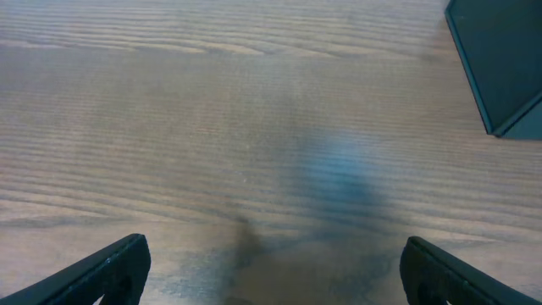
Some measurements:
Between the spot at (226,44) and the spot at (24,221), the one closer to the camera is the spot at (24,221).
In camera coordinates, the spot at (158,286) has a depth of 172 mm.
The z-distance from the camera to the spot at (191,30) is 311 mm.
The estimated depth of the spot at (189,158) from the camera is 221 mm.
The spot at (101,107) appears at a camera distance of 252 mm.
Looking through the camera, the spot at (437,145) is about 224 mm away.
